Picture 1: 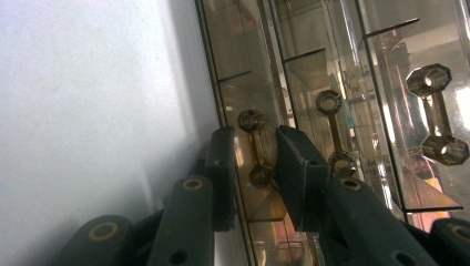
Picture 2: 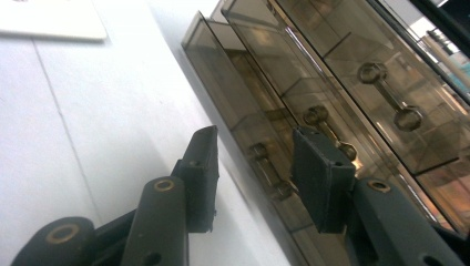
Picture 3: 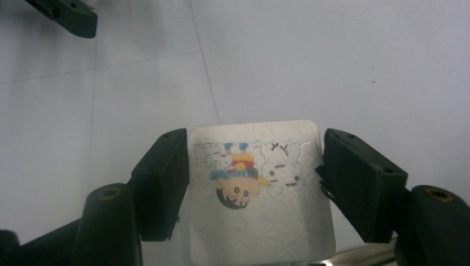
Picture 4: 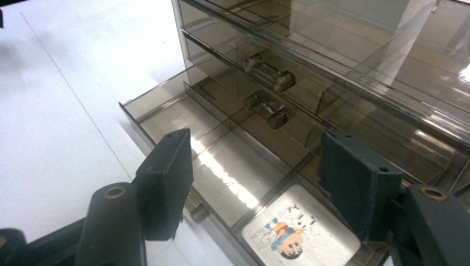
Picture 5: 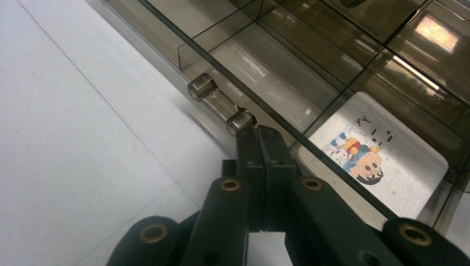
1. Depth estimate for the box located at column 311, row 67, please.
roughly 5.8 inches
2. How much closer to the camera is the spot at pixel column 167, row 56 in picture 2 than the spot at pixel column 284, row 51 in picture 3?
1.7 inches
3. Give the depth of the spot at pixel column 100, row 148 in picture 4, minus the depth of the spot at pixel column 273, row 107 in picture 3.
1.6 inches
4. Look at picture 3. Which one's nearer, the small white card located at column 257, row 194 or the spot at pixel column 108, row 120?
the small white card located at column 257, row 194
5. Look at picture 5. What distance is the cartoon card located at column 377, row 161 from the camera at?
roughly 4.5 inches
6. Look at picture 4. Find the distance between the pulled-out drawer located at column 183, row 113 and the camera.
roughly 9.7 inches
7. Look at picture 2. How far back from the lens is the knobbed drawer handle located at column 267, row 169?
roughly 6.1 inches
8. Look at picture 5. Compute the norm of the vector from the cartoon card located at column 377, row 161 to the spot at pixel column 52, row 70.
roughly 6.7 inches
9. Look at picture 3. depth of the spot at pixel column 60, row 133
roughly 6.8 inches
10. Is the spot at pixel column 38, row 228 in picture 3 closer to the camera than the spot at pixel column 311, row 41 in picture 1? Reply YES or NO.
NO
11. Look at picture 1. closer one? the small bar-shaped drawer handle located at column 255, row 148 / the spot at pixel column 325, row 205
the spot at pixel column 325, row 205
